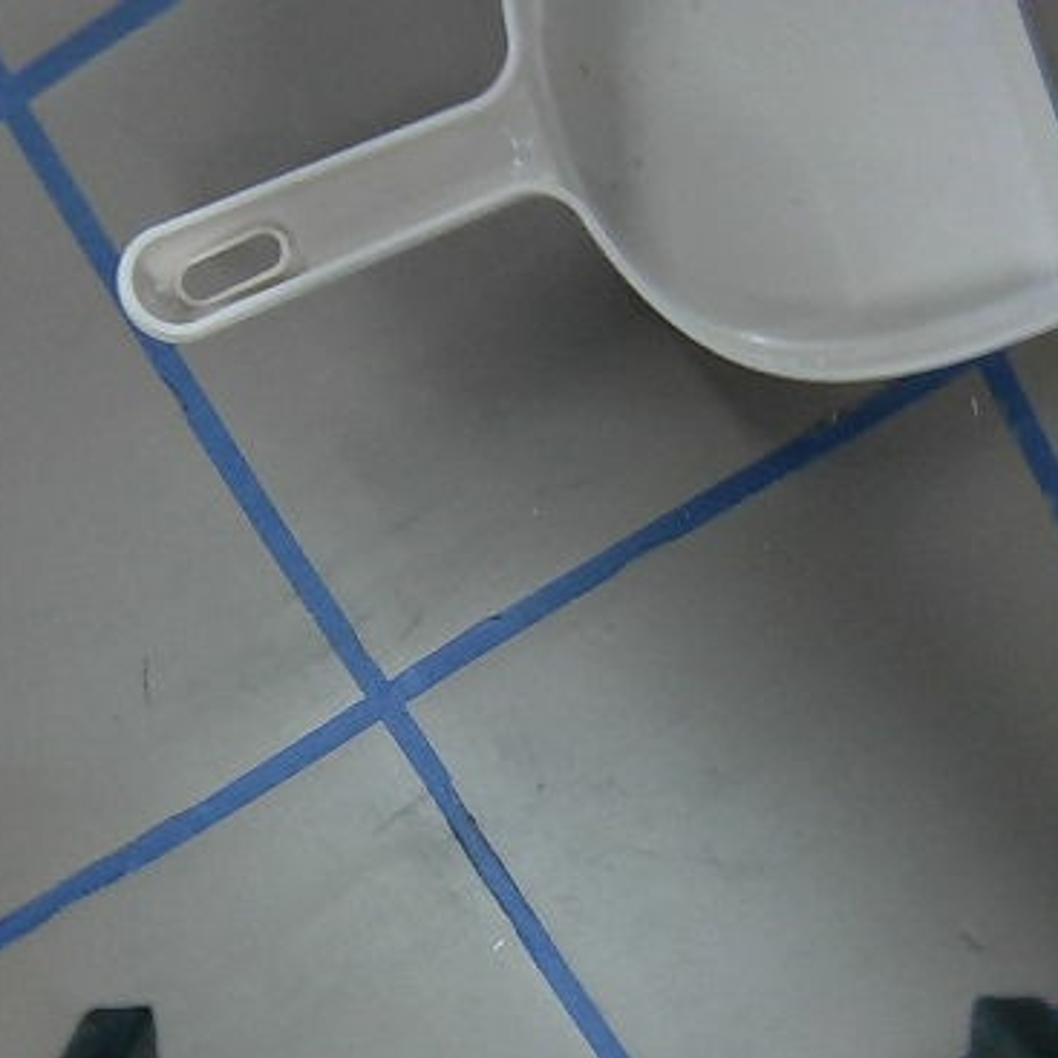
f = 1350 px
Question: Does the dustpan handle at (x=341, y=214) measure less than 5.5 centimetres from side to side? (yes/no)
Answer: yes

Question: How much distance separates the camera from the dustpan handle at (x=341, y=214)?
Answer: Seen from the camera, the dustpan handle at (x=341, y=214) lies at a depth of 37.5 centimetres.

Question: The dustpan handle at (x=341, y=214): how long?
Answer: The estimate for the length of the dustpan handle at (x=341, y=214) is 12.8 centimetres.

